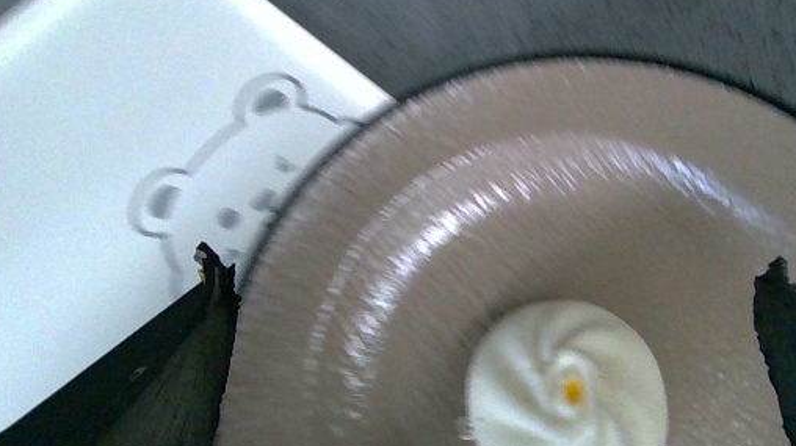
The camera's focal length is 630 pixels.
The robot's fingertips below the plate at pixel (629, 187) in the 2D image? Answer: Yes.
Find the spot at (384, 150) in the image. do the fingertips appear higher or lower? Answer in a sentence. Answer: In the image, the fingertips appear lower than the spot at (384, 150).
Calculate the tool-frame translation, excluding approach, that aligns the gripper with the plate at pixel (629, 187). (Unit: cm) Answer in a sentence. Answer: Aligning the claw with the plate at pixel (629, 187) in the gripper frame takes 5.5 centimeters right and 3.9 centimeters down.
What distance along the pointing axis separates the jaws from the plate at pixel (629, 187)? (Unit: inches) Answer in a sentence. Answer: Measured along the approach axis, the fingertips are short of the plate at pixel (629, 187) by 3.7 inches.
